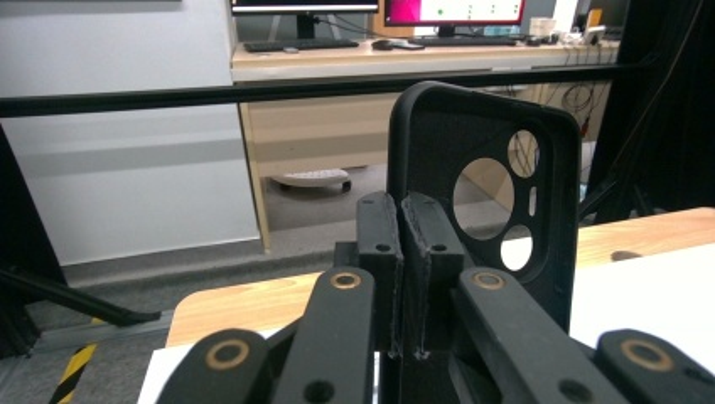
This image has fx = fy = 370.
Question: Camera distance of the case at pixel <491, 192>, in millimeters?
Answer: around 1909 mm

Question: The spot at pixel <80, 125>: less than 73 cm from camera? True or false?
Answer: false

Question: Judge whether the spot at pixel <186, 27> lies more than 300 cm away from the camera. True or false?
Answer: false

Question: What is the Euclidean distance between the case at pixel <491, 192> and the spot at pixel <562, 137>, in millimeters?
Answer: around 1883 mm

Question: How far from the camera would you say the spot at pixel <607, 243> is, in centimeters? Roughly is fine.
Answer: around 50 cm

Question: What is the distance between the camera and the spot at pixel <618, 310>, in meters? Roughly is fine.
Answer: around 0.36 m

